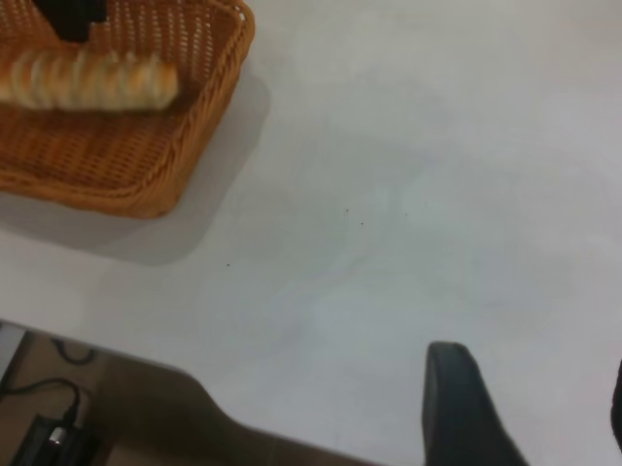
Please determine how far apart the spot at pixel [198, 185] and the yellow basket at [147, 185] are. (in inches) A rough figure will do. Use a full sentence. The real-world distance between the spot at pixel [198, 185] and the yellow basket at [147, 185] is approximately 4 inches.
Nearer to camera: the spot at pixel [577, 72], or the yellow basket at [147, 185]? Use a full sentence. Between the spot at pixel [577, 72] and the yellow basket at [147, 185], the one closer to the camera is the yellow basket at [147, 185].
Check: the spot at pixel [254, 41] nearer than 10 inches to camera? No.
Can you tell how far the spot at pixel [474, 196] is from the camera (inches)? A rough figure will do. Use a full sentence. Seen from the camera, the spot at pixel [474, 196] lies at a depth of 18 inches.
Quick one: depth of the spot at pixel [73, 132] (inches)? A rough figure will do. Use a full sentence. Relative to the camera, the spot at pixel [73, 132] sits at a depth of 19 inches.
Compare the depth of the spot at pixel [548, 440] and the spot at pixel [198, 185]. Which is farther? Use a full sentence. Seen from the camera, of the spot at pixel [548, 440] and the spot at pixel [198, 185] the further one is the spot at pixel [198, 185].
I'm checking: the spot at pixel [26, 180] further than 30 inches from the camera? No.
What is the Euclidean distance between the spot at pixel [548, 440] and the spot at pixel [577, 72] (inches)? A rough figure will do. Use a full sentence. The vector from the spot at pixel [548, 440] to the spot at pixel [577, 72] has a length of 12 inches.
